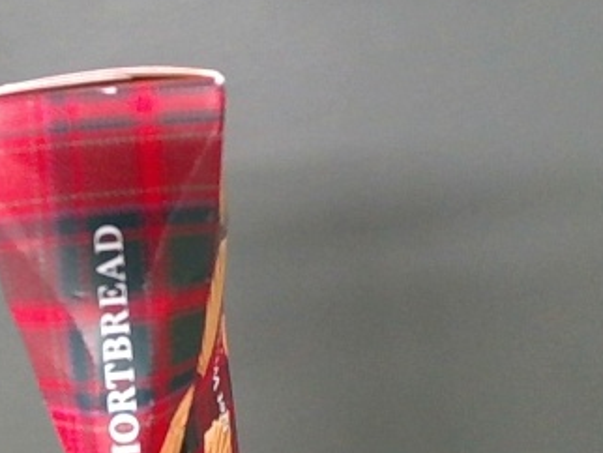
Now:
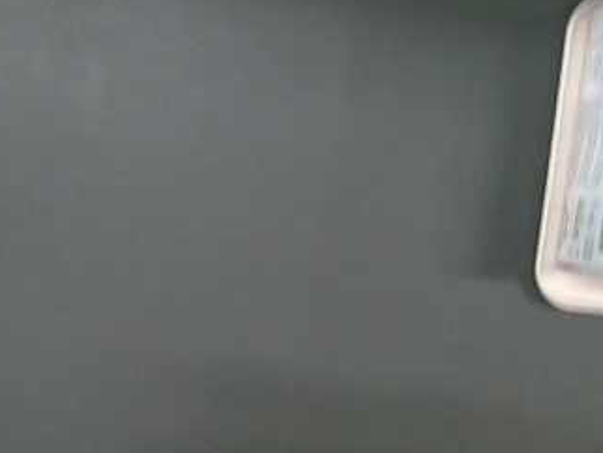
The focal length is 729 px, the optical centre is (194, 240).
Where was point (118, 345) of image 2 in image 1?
[537, 307]
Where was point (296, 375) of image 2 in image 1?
out of view
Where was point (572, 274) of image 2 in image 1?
out of view
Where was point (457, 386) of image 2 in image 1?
out of view
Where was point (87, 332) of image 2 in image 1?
[497, 303]
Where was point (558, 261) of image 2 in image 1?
out of view
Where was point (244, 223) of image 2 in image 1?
out of view
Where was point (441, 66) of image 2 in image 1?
out of view
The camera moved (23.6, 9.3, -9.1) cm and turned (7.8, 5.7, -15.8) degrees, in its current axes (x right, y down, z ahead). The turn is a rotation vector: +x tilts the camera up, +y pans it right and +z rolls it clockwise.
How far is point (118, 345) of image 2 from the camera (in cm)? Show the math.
Match in image 1: (537, 307)
Lens distortion: small
Corrected for the turn = (537, 307) rotated by (-7.8, -5.7, 15.8) degrees = (418, 484)
Shift in x = 418 - 118 = 300 px
Pixels from centre = 418 - 194 = 224 px
Depth = (focal length · move right - pixels from centre · move ahead) / shift = (729 · 23.6 - 224 · (-9.1)) / 300 = (17204.4 - (-2038.4)) / 300 = 19242.8 / 300 = 64.1 cm
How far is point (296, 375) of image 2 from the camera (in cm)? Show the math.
Match in image 1: out of view, so can't triangulate
Estimated depth ≈ 63.9 cm
